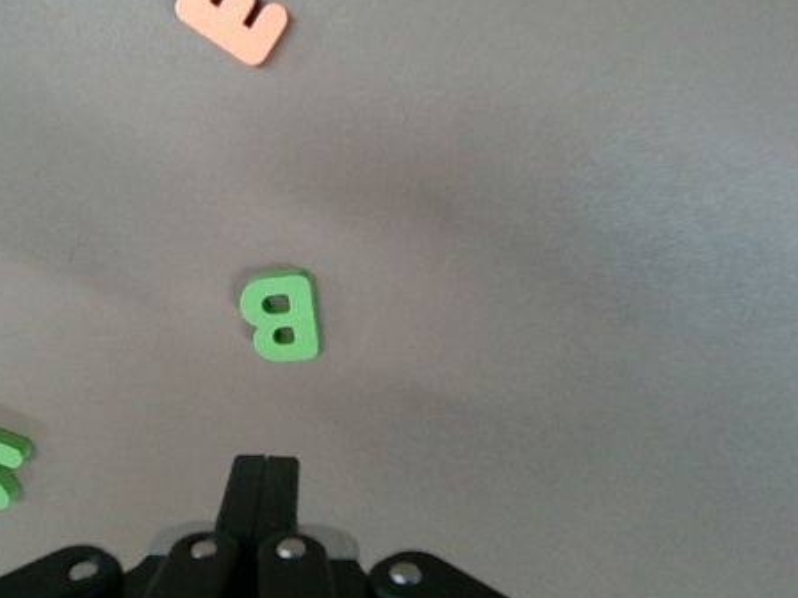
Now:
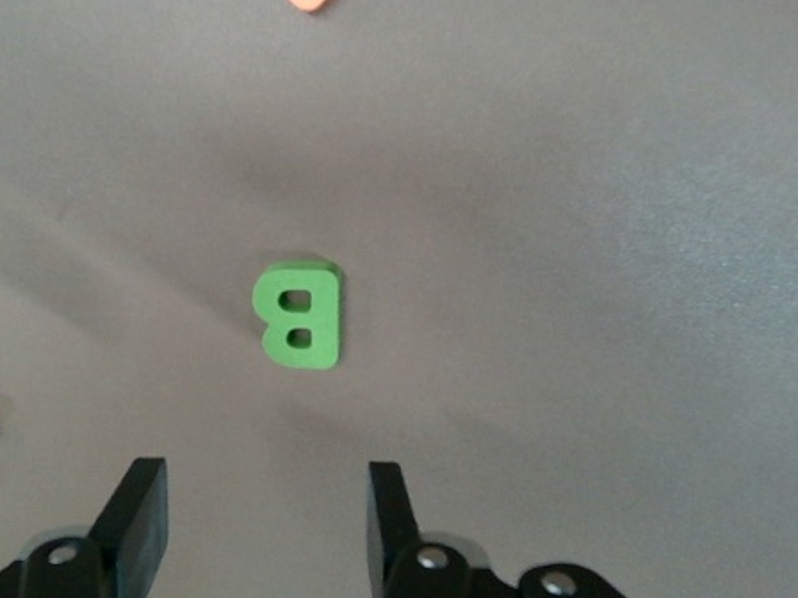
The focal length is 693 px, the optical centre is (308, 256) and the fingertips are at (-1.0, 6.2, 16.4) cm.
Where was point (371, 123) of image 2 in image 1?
[319, 149]
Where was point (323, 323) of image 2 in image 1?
[302, 320]
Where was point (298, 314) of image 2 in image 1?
[280, 315]
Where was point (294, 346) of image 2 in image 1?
[280, 343]
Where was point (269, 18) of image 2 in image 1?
[225, 74]
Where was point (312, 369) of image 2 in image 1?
[298, 361]
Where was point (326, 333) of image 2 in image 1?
[306, 329]
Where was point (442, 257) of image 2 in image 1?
[395, 253]
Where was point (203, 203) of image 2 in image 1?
[189, 232]
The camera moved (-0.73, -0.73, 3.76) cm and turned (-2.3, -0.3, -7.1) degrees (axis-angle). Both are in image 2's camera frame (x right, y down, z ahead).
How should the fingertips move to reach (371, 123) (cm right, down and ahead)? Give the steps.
Match in image 1: (319, 149)
Lens distortion: small
Without the rotation = (319, 149) rotated by (2.3, 0.3, 7.1) degrees = (338, 123)
Parallax in x = 338 - 371 = -33 px
Pixels from centre = 338 - 308 = 30 px
Depth = (focal length · move right - pixels from centre · move ahead) / parallax = (693 · (-0.73) - 30 · 3.76) / (-33) = (-505.89 - 112.8) / (-33) = -618.69 / (-33) = 18.7 cm
Right of the camera = (x - centre x) · depth / focal length = (371 - 308) · 18.7 / 693 = 1.7 cm
Down from the camera = (y - centre y) · depth / focal length = (123 - 256) · 18.7 / 693 = -3.6 cm
Offset = (right, down, depth) - fingertips = (1.7, -3.6, 18.7) - (-1.0, 6.2, 16.4) = (2.7, -9.8, 2.3) cm
Would closing now pinch that exact spot? no
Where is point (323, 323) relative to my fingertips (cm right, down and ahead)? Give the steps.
Match in image 1: (302, 320)
Lens distortion: small
Without the rotation = (302, 320) rotated by (2.3, 0.3, 7.1) degrees = (300, 291)
Parallax in y = 291 - 323 = -32 px
Pixels from centre = 291 - 256 = 35 px
Depth = (focal length · move down - pixels from centre · move ahead) / parallax = (693 · (-0.73) - 35 · 3.76) / (-32) = (-505.89 - 131.6) / (-32) = -637.49 / (-32) = 19.9 cm
Right of the camera = (x - centre x) · depth / focal length = (323 - 308) · 19.9 / 693 = 0.4 cm
Down from the camera = (y - centre y) · depth / focal length = (323 - 256) · 19.9 / 693 = 1.9 cm
Offset = (right, down, depth) - fingertips = (0.4, 1.9, 19.9) - (-1.0, 6.2, 16.4) = (1.4, -4.3, 3.5) cm
Would closing now pinch that exact spot? no
